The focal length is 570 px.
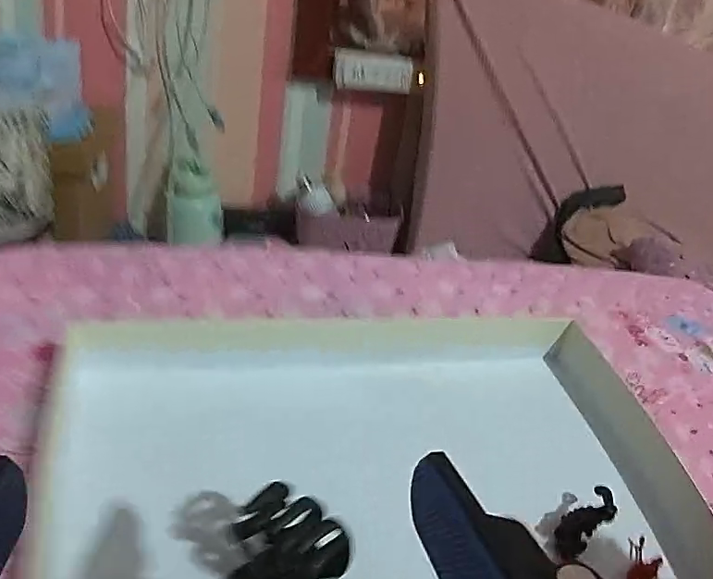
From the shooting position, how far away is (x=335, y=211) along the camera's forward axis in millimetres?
1048

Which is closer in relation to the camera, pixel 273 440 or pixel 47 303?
pixel 273 440

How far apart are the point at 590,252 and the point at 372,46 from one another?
1.819 ft

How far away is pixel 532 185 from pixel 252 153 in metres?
0.538

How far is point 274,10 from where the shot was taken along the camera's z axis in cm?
91.1

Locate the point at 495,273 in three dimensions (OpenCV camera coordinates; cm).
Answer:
(11.9, -1.4, 47.9)

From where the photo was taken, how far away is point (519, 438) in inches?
12.67

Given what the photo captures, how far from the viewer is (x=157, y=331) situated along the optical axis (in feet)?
0.968

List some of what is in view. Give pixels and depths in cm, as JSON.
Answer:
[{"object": "black tasselled pendant", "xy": [581, 519], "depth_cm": 25.7}, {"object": "black hair clip", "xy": [290, 539], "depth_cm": 19.3}, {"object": "pink headboard", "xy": [631, 114], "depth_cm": 109.0}, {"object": "shallow white tray", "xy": [631, 409], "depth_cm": 32.5}]

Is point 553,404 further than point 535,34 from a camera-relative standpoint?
No

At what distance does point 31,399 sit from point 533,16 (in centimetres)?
103.7

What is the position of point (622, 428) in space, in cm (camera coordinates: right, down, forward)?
(17.3, 8.3, 32.8)

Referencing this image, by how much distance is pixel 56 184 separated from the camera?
0.699 metres

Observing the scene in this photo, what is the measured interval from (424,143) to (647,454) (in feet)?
2.538

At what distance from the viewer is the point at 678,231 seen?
1231 mm

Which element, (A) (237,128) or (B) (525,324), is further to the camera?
(A) (237,128)

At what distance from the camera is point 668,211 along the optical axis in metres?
1.203

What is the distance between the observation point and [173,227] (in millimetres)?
996
